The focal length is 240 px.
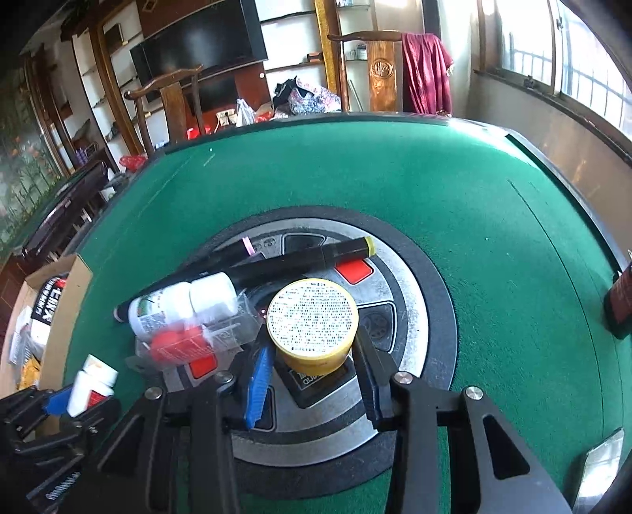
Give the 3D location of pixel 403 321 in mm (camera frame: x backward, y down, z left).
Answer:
(-144, 34, -57)

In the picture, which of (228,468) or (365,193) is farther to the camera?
(365,193)

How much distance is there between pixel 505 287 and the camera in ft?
0.473

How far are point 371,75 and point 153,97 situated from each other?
2.097 metres

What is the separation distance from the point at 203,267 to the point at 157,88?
36.12 inches

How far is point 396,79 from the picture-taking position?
0.771 m

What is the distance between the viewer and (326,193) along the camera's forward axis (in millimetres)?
245

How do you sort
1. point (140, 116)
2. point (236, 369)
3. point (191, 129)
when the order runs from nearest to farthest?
point (236, 369) < point (140, 116) < point (191, 129)

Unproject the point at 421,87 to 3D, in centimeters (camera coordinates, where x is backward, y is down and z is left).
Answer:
(-72.6, -74.2, -44.4)

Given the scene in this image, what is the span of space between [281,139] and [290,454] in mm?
424

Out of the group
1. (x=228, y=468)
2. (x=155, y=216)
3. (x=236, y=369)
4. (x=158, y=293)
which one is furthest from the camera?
(x=155, y=216)

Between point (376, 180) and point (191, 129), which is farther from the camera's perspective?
point (191, 129)

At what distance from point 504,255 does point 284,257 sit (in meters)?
0.185

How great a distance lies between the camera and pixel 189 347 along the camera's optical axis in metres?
0.136

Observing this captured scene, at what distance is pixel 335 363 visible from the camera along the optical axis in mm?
104

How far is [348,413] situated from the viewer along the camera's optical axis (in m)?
0.114

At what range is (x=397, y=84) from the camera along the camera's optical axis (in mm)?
791

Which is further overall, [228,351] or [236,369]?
[228,351]

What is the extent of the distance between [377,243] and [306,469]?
0.543ft

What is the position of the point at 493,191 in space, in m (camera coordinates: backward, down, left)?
(-0.219, -0.090, -0.213)

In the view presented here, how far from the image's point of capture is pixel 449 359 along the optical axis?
123 millimetres

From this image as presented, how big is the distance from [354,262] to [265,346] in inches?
4.03

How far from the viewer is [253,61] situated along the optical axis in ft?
4.505
